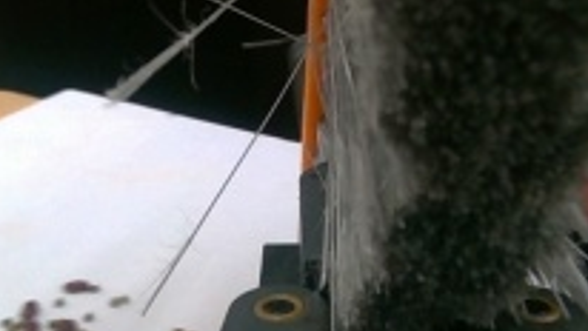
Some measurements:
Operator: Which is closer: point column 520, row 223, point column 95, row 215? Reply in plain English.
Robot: Point column 520, row 223 is nearer.
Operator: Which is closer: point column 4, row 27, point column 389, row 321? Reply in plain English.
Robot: Point column 389, row 321 is nearer.
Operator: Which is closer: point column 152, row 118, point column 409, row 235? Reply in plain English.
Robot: Point column 409, row 235 is nearer.
